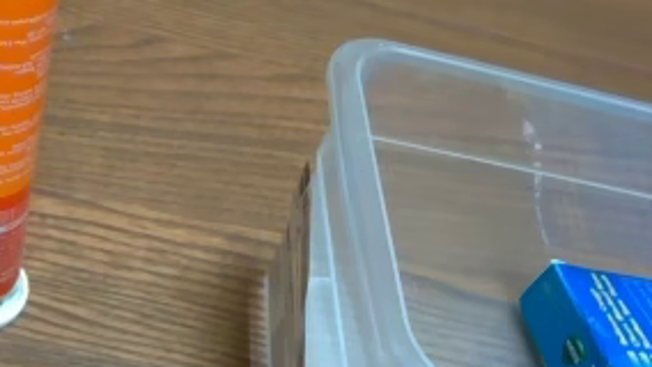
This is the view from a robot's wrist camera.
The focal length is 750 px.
depth reading for point [37, 308] (centimetres)	24
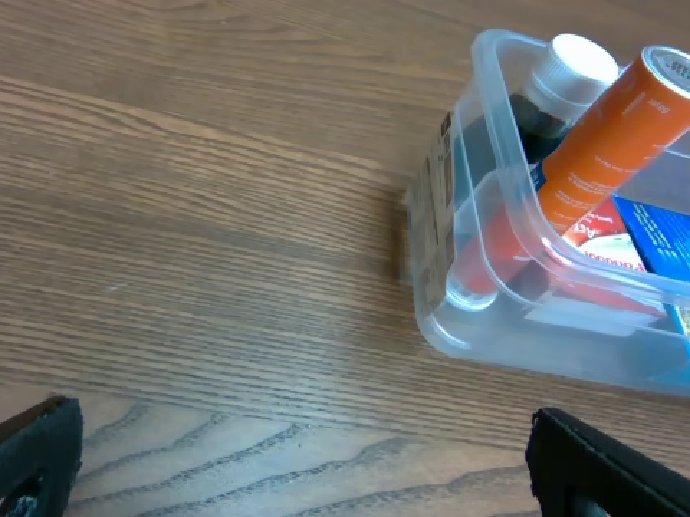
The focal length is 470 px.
depth reading for point [473, 325] (centimetres)	20
